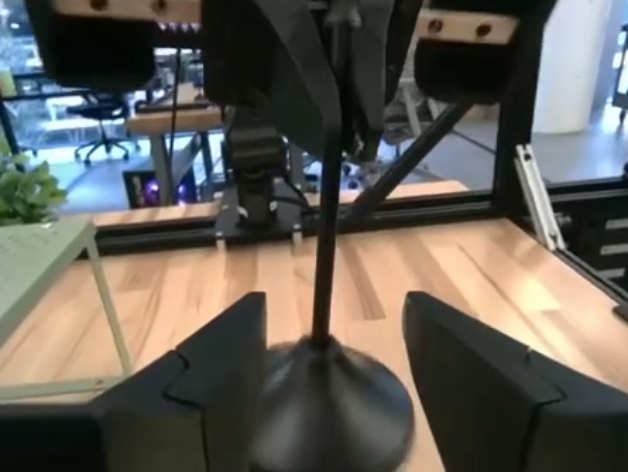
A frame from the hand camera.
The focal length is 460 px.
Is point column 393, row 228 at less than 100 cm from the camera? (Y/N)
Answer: Y
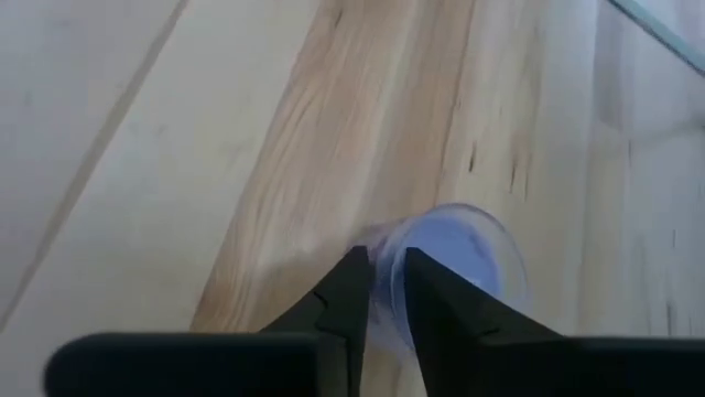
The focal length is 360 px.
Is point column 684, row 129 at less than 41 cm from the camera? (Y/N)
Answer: Y
